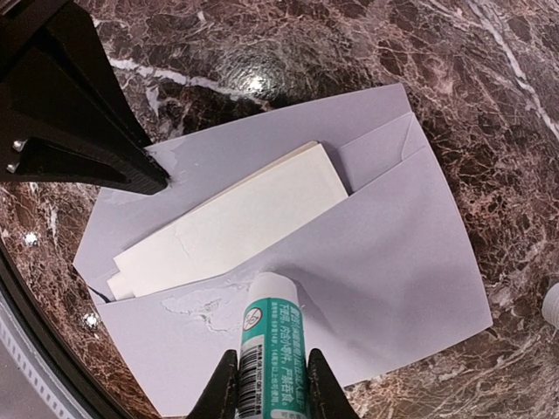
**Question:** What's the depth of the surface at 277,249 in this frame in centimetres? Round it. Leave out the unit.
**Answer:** 14

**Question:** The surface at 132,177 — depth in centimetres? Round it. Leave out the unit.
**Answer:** 11

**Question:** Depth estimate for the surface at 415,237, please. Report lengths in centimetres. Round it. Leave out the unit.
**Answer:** 12

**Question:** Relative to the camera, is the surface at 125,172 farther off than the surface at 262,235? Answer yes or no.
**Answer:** no

